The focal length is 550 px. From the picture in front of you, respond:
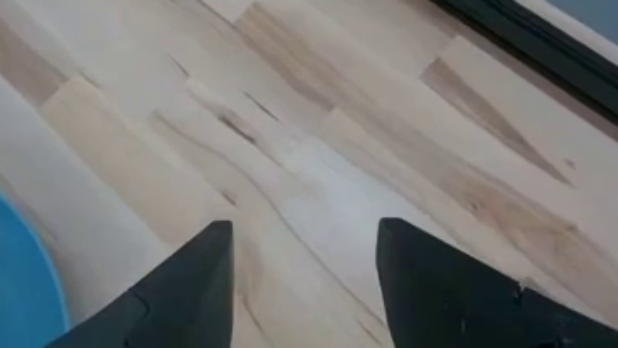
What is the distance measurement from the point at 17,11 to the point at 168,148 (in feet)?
0.53

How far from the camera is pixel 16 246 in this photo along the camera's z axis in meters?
0.30

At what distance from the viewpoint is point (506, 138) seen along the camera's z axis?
33.3cm

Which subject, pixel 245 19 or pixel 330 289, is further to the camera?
pixel 245 19

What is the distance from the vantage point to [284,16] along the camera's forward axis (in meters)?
0.36

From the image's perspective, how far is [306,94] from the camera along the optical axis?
0.34m

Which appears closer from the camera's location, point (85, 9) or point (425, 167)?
point (425, 167)

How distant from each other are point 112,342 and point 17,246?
0.930 ft

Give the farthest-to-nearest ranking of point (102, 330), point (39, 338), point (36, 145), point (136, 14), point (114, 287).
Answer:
point (136, 14) > point (36, 145) > point (114, 287) > point (39, 338) > point (102, 330)

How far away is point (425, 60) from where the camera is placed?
34.9cm

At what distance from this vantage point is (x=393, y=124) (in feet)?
1.11

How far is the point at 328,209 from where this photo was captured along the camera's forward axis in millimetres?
324

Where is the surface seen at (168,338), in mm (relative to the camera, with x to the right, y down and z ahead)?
(-16, 18, 61)

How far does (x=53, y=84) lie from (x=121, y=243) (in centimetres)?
12.2

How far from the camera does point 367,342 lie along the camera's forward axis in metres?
0.30

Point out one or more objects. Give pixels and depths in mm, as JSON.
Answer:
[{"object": "table", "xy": [304, 124], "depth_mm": 340}]

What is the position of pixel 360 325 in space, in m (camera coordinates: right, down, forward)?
(0.027, 0.081, 0.306)

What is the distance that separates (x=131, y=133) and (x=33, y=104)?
0.242 ft
